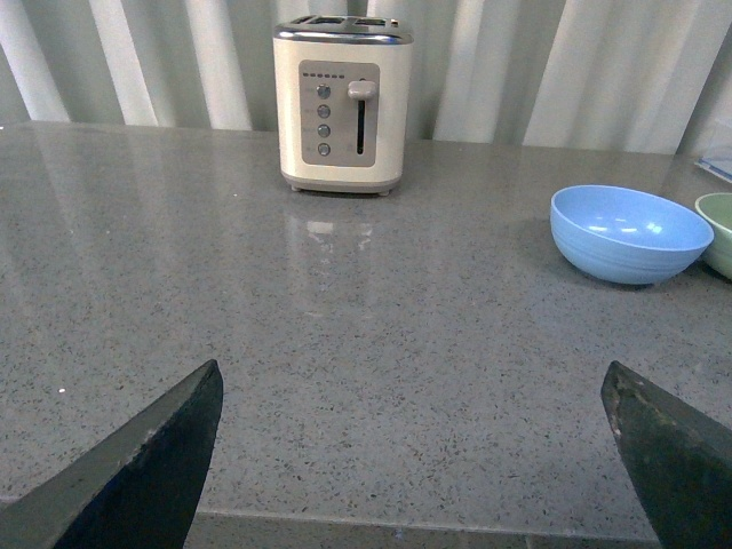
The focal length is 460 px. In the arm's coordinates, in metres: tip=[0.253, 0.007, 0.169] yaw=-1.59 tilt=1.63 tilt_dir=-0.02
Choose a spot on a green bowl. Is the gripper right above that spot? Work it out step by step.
Green bowl: at (718, 229)
Going straight down, the gripper lands: below the picture
Error right in the picture: about 0.301 m
Error up in the picture: about 0.289 m
Picture right, in the arm's axes = (cos(yaw), sin(yaw)) = (cos(-1.59), sin(-1.59)) = (-0.019, -1.000)
Picture up, in the arm's axes = (-sin(yaw), cos(yaw)) = (1.000, -0.019)
Move = error right * picture right + error up * picture up = 0.301 * (-0.019, -1.000) + 0.289 * (1.000, -0.019) = (0.283, -0.306) m
New position = tip + move = (0.253, 0.007) + (0.283, -0.306) = (0.536, -0.299) m
Distance to move = sqrt(0.283^2 + (-0.306)^2) = 0.417 m
Lined up (within 0.02 m)? 0.417 >= 0.02, so no
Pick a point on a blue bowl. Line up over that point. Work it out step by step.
Blue bowl: at (628, 231)
Going straight down, the gripper lands: below the picture
Error right in the picture: about 0.257 m
Error up in the picture: about 0.343 m
Picture right, in the arm's axes = (cos(yaw), sin(yaw)) = (cos(-1.59), sin(-1.59)) = (-0.019, -1.000)
Picture up, in the arm's axes = (-sin(yaw), cos(yaw)) = (1.000, -0.019)
Move = error right * picture right + error up * picture up = 0.257 * (-0.019, -1.000) + 0.343 * (1.000, -0.019) = (0.338, -0.264) m
New position = tip + move = (0.253, 0.007) + (0.338, -0.264) = (0.591, -0.257) m
Distance to move = sqrt(0.338^2 + (-0.264)^2) = 0.429 m
Lined up before moving (within 0.02 m)? 0.429 >= 0.02, so no
